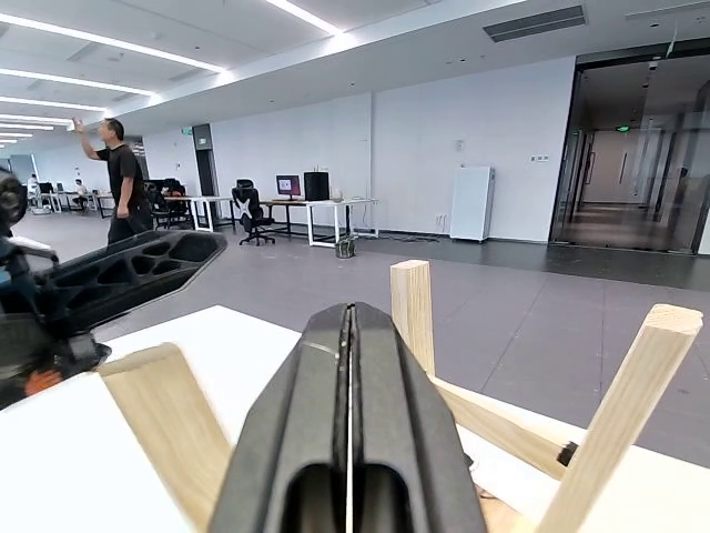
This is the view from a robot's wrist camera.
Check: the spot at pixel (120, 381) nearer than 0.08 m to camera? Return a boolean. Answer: False
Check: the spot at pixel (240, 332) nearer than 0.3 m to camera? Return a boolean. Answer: False
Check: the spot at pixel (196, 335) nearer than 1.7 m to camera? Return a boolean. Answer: True
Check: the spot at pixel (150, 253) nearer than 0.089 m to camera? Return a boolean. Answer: False
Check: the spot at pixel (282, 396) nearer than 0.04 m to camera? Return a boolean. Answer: False
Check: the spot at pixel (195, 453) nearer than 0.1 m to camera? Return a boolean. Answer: False
